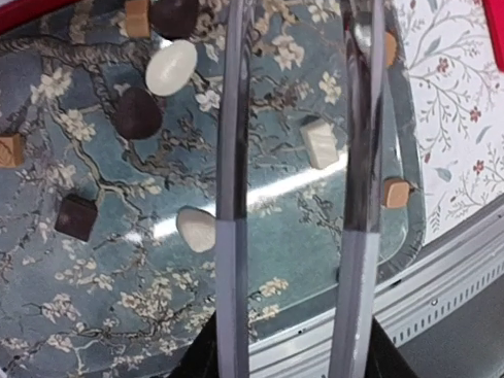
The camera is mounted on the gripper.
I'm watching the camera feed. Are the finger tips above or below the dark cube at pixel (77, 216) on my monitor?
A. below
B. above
A
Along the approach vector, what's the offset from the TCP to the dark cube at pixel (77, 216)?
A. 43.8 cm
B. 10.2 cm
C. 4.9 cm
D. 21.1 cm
B
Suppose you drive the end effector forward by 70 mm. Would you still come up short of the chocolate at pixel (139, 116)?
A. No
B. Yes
B
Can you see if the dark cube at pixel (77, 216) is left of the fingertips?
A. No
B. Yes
B
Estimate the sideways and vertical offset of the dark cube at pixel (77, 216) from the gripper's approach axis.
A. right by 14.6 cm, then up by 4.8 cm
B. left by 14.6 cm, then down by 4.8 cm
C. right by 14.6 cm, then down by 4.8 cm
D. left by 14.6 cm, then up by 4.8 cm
B
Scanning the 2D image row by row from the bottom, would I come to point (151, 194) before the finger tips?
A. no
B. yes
A
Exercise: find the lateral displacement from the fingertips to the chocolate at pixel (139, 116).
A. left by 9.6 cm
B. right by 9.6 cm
A
